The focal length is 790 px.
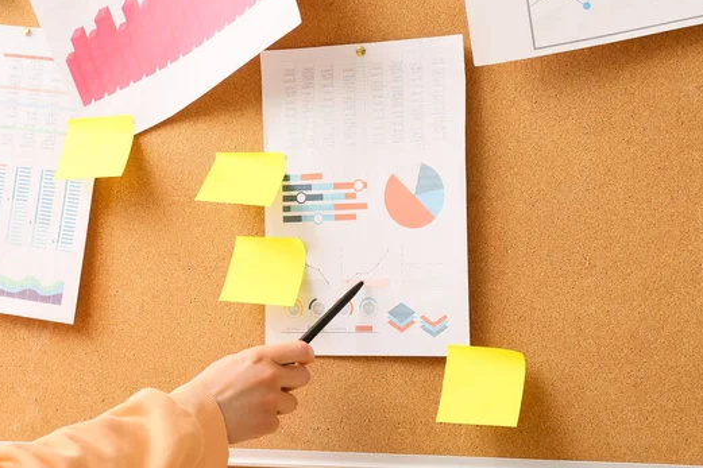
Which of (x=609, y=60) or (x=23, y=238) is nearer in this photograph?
(x=609, y=60)

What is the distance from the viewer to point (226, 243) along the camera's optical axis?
812 mm

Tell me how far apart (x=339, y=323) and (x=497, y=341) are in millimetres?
153

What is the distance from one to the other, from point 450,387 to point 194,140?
36 cm

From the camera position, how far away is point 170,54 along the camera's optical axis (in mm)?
815

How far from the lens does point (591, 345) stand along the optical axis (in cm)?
72

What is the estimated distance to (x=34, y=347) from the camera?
862mm

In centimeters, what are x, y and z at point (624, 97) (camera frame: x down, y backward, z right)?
(-12, -71, 25)

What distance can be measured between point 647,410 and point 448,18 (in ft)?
1.32

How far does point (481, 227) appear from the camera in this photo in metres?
0.74

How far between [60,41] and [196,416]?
44 cm

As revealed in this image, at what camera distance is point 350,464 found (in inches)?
30.2

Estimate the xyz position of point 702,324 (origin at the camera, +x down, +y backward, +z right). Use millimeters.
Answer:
(79, -693, 308)

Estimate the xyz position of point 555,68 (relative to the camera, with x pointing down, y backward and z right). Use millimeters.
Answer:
(-153, -727, 188)

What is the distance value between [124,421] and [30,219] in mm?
337

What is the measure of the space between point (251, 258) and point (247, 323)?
67 millimetres

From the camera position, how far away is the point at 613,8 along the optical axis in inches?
27.1

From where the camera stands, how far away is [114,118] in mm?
843

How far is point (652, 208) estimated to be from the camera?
2.31 feet

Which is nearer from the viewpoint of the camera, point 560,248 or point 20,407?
point 560,248

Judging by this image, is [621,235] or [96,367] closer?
[621,235]
